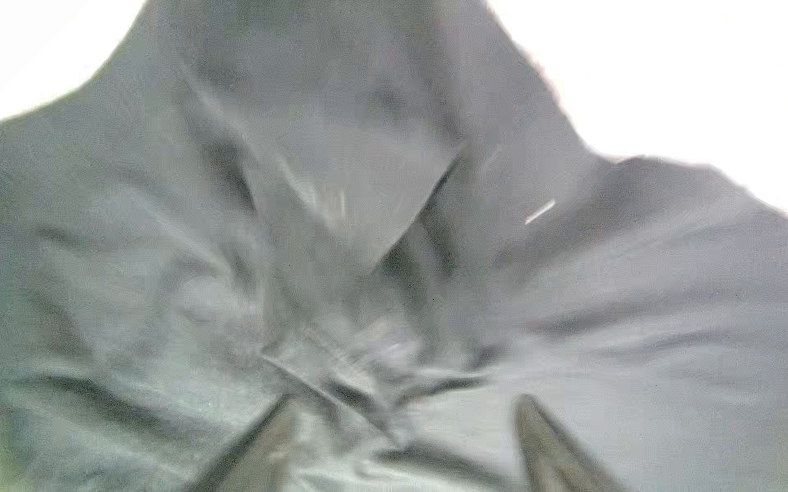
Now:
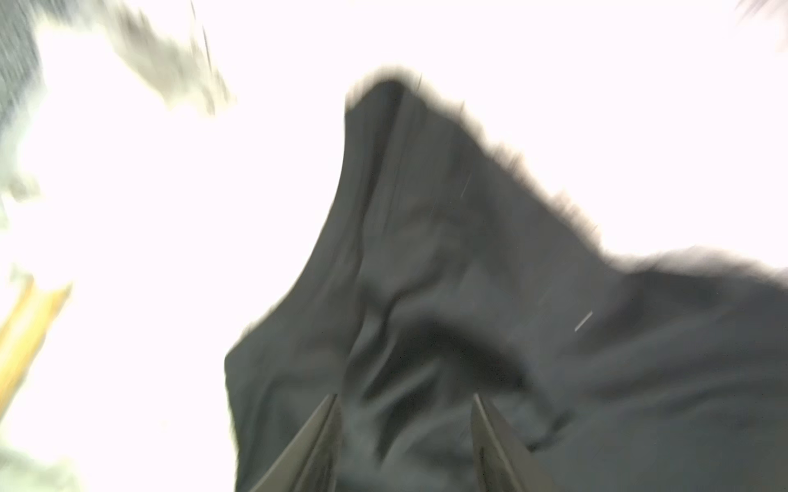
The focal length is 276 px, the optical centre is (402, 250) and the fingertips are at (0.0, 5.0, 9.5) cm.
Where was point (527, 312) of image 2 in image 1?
[466, 186]
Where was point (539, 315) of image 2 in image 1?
[482, 193]
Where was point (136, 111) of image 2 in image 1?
out of view
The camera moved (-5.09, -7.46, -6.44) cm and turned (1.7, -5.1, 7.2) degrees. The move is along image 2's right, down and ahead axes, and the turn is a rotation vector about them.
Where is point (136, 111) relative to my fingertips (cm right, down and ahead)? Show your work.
Same point in image 1: out of view, so can't triangulate
Depth: about 18.2 cm
Right of the camera: about -17.6 cm
Down from the camera: about -8.6 cm
Offset = (right, down, depth) - fingertips = (-17.6, -8.6, 18.2) - (0.0, 5.0, 9.5) = (-17.6, -13.6, 8.7) cm
Would the fingertips close on that exact spot? no
